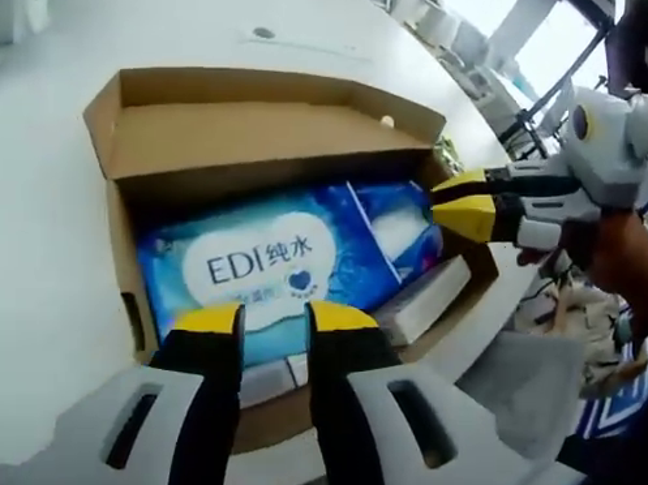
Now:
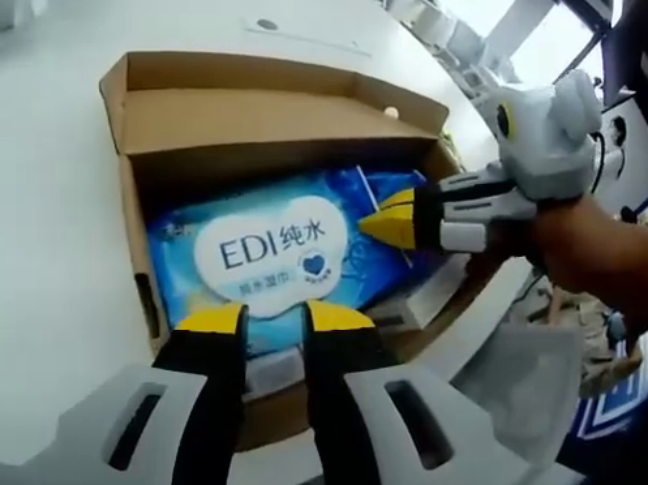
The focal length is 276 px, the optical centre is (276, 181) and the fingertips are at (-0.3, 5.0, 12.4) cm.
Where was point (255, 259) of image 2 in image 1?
[242, 275]
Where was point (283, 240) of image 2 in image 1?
[269, 257]
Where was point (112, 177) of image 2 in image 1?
[101, 199]
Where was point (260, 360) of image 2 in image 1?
[248, 371]
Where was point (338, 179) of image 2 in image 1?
[327, 195]
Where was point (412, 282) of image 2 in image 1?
[403, 295]
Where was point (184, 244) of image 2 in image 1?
[173, 260]
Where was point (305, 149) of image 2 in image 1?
[295, 166]
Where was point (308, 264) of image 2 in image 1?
[294, 279]
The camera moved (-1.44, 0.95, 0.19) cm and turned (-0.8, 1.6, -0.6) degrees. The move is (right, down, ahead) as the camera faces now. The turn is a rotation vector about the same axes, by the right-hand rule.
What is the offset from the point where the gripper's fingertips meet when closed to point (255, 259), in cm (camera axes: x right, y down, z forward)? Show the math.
In image 1: (242, 275)
Lens distortion: small
Without the rotation = (242, 275) rotated by (0.8, -1.6, 0.6) degrees = (233, 271)
Shift in x = 233 − 255 = -22 px
Pixels from centre = 233 − 276 = -43 px
Depth = (focal length × move right − pixels from centre × move ahead) ÷ shift = (276 × (-1.44) − (-43) × 0.19) ÷ (-22) = (-397.44 − (-8.17)) ÷ (-22) = -389.27 ÷ (-22) = 17.7 cm
Right of the camera ≈ -1.4 cm
Down from the camera ≈ 5.2 cm
From the fingertips = (right, down, depth) − fingertips = (-1.4, 5.2, 17.7) − (-0.3, 5.0, 12.4) = (-1.1, 0.2, 5.3) cm
Would the fingertips close on that exact spot? no
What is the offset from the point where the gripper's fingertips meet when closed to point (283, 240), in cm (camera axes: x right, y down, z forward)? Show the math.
In image 1: (269, 257)
Lens distortion: small
Without the rotation = (269, 257) rotated by (0.8, -1.6, 0.6) degrees = (261, 253)
Shift in x = 261 − 283 = -22 px
Pixels from centre = 261 − 276 = -15 px
Depth = (focal length × move right − pixels from centre × move ahead) ÷ shift = (276 × (-1.44) − (-15) × 0.19) ÷ (-22) = (-397.44 − (-2.85)) ÷ (-22) = -394.59 ÷ (-22) = 17.9 cm
Right of the camera = (x − centre x) × depth ÷ focal length = (283 − 276) × 17.9 ÷ 276 = 0.5 cm
Down from the camera = (y − centre y) × depth ÷ focal length = (240 − 181) × 17.9 ÷ 276 = 3.8 cm
From the fingertips = (right, down, depth) − fingertips = (0.5, 3.8, 17.9) − (-0.3, 5.0, 12.4) = (0.8, -1.2, 5.5) cm
Would the fingertips close on that exact spot? no
